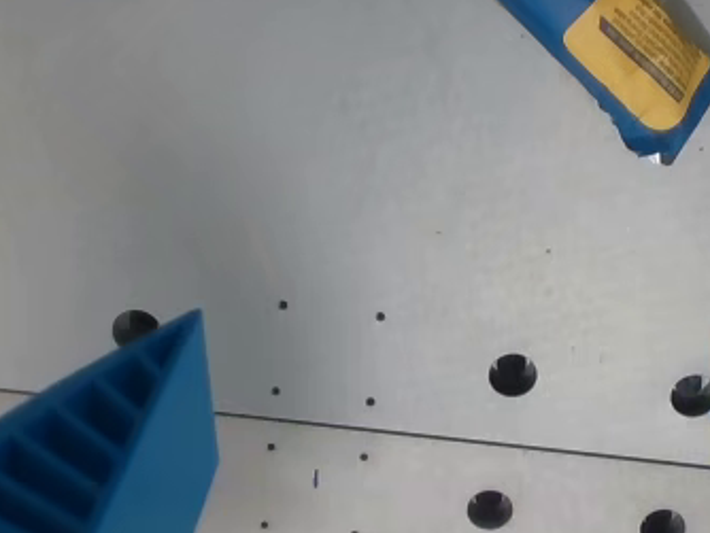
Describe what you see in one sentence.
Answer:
A blue ribbed gripper finger reaches over a grey surface with round holes and a dark seam, with part of a blue and yellow packet lying in the top right corner.
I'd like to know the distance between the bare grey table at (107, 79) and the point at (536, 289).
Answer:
Roughly 17 cm in a straight line.
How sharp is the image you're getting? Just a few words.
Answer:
Slightly soft and low-resolution
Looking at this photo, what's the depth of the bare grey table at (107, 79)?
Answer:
Close to 45 cm.
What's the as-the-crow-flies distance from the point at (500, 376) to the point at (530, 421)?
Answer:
About 2 cm, straight-line.
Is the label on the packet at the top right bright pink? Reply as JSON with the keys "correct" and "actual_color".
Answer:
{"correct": false, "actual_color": "yellow"}
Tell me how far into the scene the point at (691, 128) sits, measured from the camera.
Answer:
It's roughly 41 cm from the lens.
